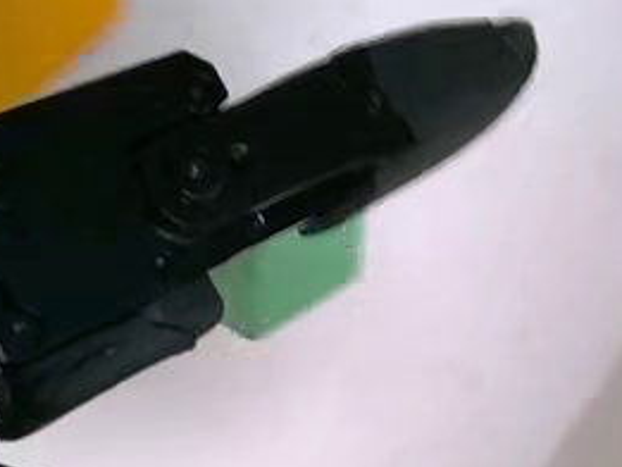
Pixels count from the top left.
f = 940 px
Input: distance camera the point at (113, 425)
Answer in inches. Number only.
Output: 13.1
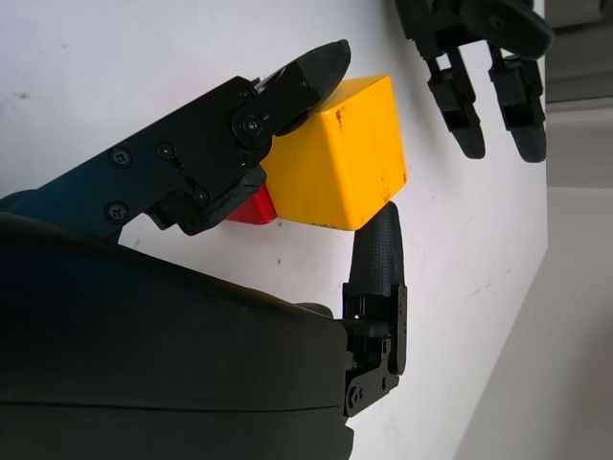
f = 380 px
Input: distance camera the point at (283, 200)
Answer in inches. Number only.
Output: 6.5
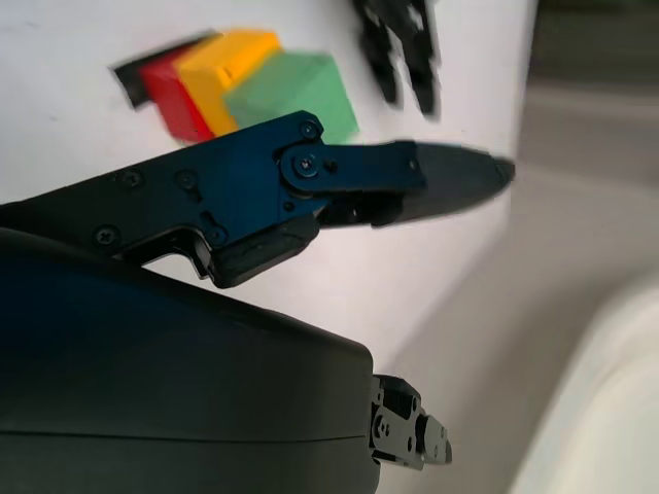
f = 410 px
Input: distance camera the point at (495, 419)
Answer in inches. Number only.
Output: 27.4
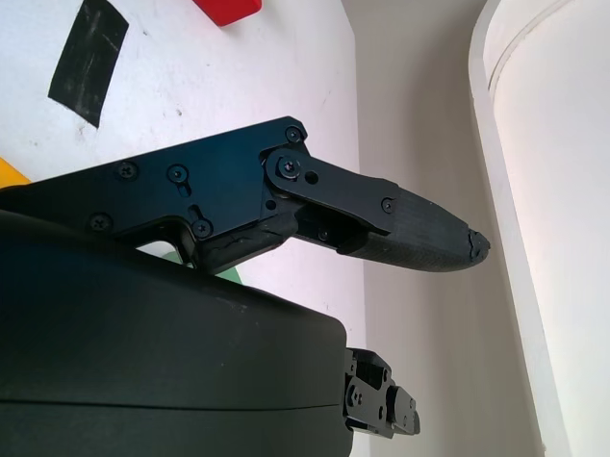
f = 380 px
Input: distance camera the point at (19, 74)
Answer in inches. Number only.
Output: 7.1
